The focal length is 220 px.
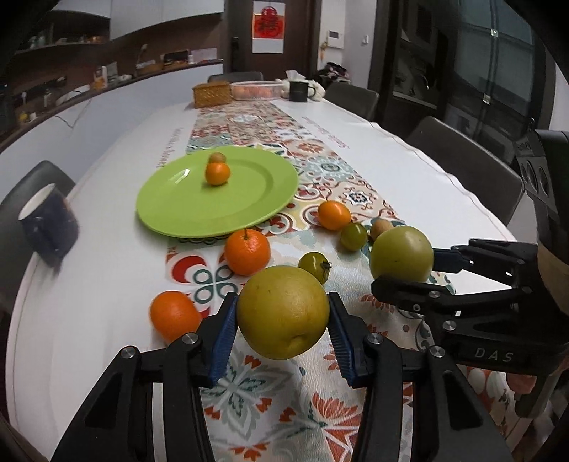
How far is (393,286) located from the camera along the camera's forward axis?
127 mm

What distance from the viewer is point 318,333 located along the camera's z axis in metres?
0.096

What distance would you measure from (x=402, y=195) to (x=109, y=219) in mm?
457

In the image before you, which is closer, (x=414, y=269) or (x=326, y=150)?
(x=414, y=269)

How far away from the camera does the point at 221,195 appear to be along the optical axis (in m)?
0.276

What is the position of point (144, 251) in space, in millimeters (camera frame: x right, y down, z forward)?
(-155, 11, 212)

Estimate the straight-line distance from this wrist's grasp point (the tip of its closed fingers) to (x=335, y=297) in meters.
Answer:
0.036

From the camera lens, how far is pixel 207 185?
29.3 cm

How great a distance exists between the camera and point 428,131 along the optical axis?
465 millimetres

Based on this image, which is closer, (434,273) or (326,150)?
(434,273)

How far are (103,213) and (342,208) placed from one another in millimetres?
350

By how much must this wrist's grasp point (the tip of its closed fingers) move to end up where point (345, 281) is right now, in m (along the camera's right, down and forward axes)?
(0.060, 0.002, 0.066)

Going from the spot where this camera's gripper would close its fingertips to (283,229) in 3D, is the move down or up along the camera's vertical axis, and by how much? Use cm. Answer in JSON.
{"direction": "up", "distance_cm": 4.8}

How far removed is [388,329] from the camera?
0.161 meters

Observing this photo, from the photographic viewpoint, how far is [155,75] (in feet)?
4.055

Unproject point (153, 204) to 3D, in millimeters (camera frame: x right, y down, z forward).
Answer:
(-165, -48, 244)

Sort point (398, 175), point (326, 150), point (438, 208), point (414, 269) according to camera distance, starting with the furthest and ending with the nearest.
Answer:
1. point (326, 150)
2. point (398, 175)
3. point (438, 208)
4. point (414, 269)

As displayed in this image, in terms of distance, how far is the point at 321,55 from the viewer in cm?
168.0

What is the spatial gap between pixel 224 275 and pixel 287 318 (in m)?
0.121

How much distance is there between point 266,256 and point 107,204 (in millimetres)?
298

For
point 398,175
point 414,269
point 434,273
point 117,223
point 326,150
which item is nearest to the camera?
point 414,269

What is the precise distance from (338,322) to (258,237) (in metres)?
0.114

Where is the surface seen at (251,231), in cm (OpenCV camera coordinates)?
(-2.7, -0.9, 18.9)

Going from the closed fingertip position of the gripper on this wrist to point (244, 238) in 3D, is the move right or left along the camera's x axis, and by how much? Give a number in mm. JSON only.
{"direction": "left", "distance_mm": 31}

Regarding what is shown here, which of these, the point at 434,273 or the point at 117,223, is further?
the point at 117,223

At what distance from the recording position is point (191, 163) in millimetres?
323

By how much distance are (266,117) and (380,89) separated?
5.444 ft
